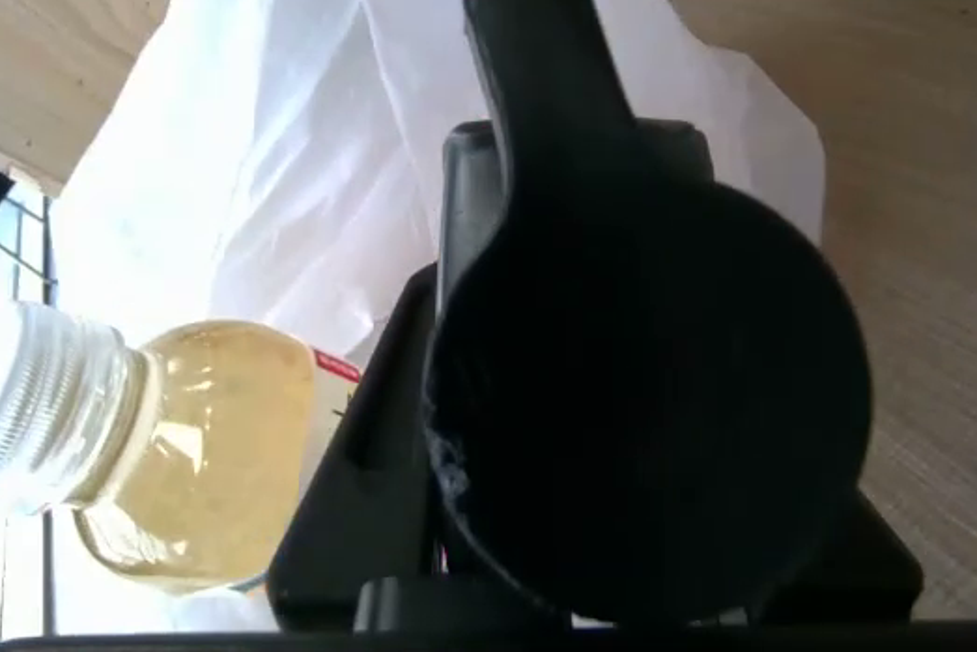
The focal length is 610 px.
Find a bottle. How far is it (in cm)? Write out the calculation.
Location: (163, 438)
Opposite edges: (80, 537), (175, 328)
Apparent size = √((175 - 80)² + (537 - 328)²) = 230 px
Real size ≈ 4.7 cm
Distance from the camera = focal length × real size / apparent size = 610 × 4.7 / 230 = 12.5 cm
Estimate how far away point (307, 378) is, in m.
0.143
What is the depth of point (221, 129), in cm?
19.0
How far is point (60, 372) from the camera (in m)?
0.112
